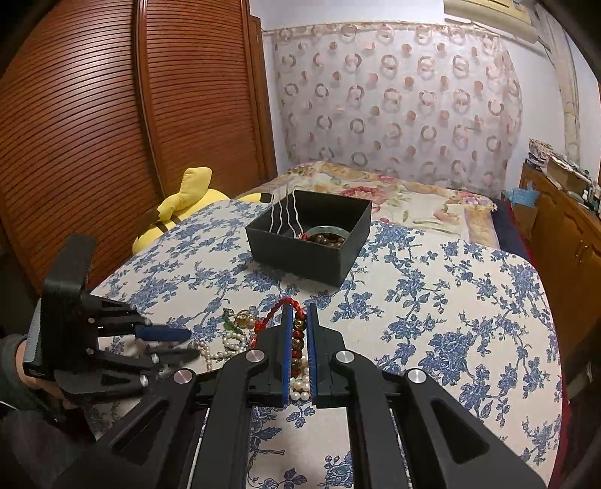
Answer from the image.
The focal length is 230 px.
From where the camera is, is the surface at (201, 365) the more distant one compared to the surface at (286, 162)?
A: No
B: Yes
A

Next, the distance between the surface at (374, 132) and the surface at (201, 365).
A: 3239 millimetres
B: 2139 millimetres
B

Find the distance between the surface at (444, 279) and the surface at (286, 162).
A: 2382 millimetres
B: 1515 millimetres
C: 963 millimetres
A

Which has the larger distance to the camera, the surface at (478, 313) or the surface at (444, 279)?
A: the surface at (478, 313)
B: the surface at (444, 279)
B

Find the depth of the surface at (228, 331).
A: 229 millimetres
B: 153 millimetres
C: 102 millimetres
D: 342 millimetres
A

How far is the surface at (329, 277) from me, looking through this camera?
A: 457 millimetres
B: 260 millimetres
B

